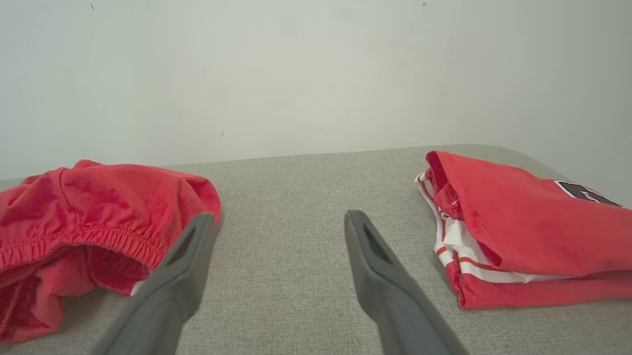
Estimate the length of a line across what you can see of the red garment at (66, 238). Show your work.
Real size ≈ 8.7 cm
Endpoints: (36, 176), (92, 289)
Apparent size = √((92 − 36)² + (289 − 176)²) = 126 px
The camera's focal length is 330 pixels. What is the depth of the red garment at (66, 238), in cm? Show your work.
Distance from the camera = focal length × real size / apparent size = 330 × 8.7 / 126 = 22.8 cm
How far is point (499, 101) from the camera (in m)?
0.628
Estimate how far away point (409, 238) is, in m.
0.292
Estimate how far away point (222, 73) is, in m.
0.609
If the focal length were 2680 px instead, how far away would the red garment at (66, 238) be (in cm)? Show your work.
Distance from the camera = focal length × real size / apparent size = 2680 × 8.7 / 126 = 185.0 cm
